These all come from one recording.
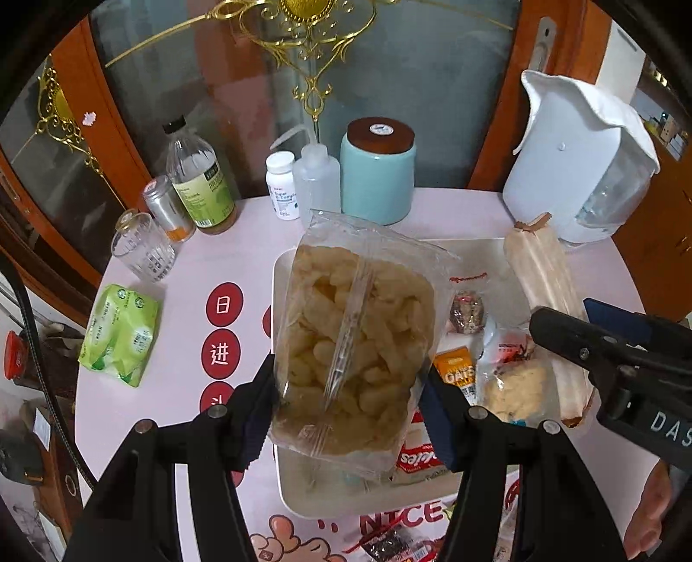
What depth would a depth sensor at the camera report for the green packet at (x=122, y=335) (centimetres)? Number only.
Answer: 26.4
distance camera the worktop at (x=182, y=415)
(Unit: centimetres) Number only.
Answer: 25.7
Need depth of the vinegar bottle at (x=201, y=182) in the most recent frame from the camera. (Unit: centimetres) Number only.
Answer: 29.4
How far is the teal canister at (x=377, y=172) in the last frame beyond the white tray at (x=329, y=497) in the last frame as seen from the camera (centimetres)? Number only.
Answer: 11.5
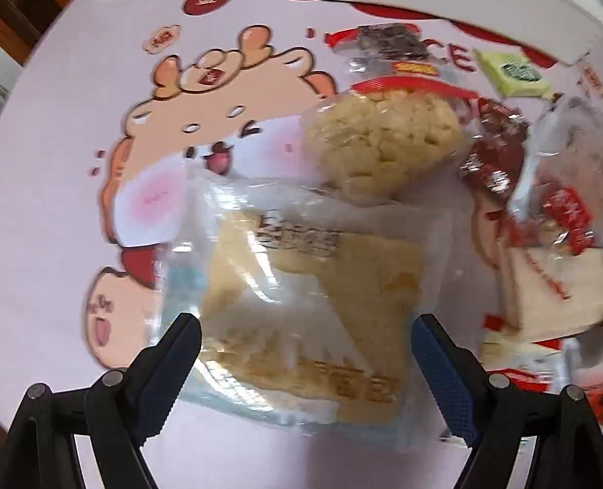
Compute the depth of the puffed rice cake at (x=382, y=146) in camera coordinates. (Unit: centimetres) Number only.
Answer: 14.2
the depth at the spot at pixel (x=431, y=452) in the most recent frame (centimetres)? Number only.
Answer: 13.7
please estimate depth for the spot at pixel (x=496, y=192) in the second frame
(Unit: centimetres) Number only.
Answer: 15.2
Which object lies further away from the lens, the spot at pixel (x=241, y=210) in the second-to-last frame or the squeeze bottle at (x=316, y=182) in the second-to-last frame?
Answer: spot at pixel (x=241, y=210) in the second-to-last frame
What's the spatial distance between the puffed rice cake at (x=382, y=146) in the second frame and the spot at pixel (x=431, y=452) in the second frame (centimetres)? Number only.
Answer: 18.0
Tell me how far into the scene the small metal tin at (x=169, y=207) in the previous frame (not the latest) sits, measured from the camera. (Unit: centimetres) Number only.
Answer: 32.1
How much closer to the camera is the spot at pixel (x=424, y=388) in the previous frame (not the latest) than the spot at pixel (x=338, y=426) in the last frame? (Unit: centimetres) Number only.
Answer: 2.9
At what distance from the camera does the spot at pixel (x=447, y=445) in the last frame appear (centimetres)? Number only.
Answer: 13.7
